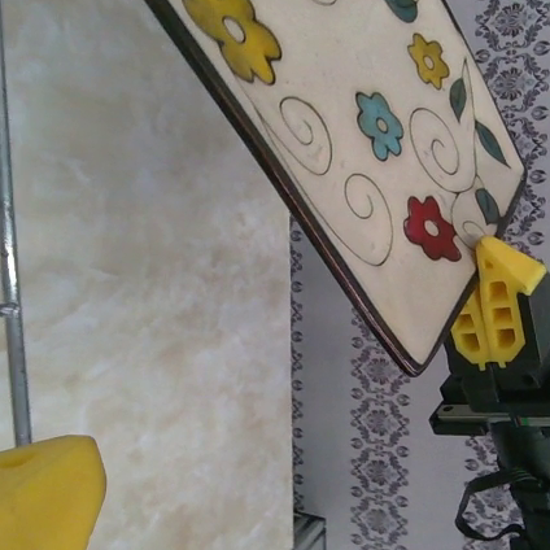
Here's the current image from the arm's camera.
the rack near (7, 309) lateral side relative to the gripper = left
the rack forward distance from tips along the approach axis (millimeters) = 58
